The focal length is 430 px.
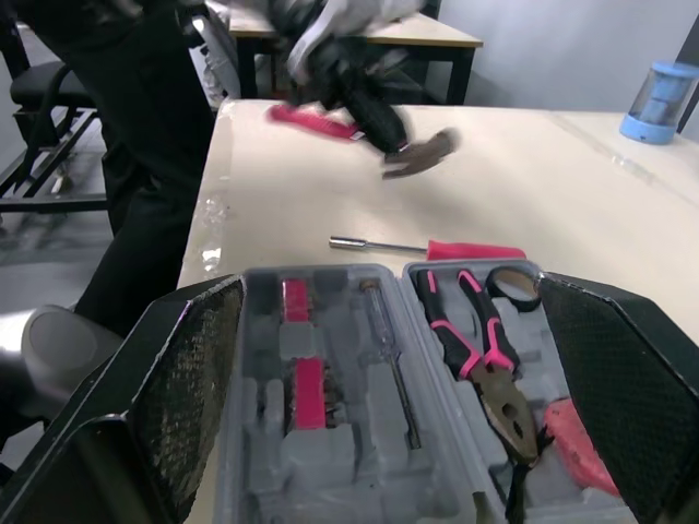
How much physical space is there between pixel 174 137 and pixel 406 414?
78.1 centimetres

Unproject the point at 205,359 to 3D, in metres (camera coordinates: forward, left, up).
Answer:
(0.077, 0.025, -0.018)

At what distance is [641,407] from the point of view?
6.6 centimetres

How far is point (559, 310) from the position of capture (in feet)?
0.301

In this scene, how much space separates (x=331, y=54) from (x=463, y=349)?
0.755ft

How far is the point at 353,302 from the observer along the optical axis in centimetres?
31.7

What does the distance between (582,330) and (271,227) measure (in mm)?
362

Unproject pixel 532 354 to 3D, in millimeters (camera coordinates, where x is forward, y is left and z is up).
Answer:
(284, -122, -64)

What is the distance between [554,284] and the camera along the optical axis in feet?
0.308

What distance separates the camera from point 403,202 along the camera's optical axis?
48.4 cm

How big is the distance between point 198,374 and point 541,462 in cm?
21.9

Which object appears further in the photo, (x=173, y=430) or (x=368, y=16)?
(x=368, y=16)

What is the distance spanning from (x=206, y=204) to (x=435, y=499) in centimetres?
34.8

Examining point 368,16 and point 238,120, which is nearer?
point 368,16

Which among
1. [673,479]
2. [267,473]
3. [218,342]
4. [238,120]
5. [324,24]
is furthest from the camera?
[238,120]

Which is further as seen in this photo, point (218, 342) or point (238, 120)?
point (238, 120)

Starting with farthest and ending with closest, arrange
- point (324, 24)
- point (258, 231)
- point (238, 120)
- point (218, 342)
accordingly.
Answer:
point (238, 120) → point (258, 231) → point (324, 24) → point (218, 342)

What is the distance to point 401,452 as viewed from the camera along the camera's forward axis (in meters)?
0.223

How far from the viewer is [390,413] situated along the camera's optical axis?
23.9 cm

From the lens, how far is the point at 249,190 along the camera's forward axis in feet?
1.557

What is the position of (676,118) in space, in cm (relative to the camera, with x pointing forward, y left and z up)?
(70.0, -53.7, 22.7)

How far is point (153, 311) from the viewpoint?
71 mm

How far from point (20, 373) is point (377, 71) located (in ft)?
1.198
